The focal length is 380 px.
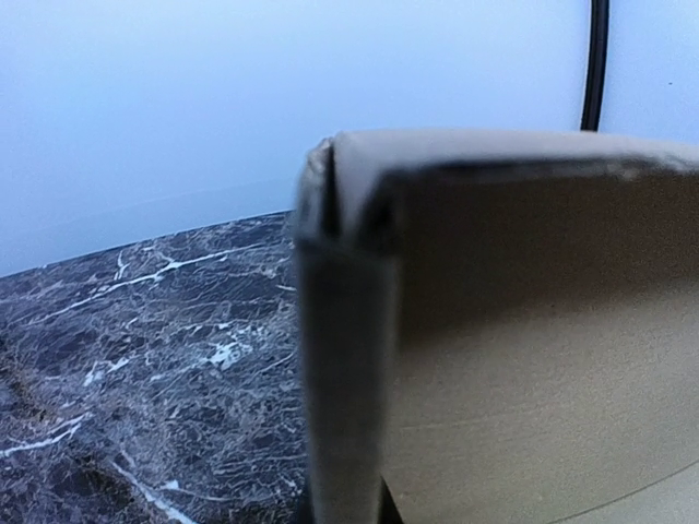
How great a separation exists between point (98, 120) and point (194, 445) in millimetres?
401

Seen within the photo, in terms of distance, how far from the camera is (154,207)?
458 mm

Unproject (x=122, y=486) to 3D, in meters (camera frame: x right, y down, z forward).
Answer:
(-0.131, 0.134, 0.172)

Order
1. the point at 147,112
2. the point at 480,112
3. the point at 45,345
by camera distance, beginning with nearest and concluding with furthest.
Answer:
the point at 45,345 < the point at 147,112 < the point at 480,112

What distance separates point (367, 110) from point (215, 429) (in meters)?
0.45

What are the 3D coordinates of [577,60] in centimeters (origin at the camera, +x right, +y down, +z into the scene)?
(47.9, -41.0, 57.4)

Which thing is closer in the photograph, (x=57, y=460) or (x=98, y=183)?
(x=57, y=460)

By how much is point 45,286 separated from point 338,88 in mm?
457

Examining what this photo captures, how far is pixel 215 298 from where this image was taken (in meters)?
0.33

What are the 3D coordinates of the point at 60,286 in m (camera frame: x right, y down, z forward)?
(-0.330, 0.027, 0.358)

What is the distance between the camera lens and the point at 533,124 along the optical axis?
610 mm

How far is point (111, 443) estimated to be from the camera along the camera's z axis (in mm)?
197

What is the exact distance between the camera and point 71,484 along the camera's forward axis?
0.542ft

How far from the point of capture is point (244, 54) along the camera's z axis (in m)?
0.41

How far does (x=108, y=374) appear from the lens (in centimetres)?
24.9

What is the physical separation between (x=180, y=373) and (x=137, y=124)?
1.068 feet

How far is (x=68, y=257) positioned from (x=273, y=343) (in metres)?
0.38

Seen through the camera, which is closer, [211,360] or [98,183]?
[211,360]

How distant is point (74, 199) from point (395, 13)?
1.664ft

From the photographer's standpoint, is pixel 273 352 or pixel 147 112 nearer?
pixel 273 352

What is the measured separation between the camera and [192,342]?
0.28m

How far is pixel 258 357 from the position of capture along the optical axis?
269 millimetres

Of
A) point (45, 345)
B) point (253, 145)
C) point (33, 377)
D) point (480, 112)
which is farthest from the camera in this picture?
point (480, 112)
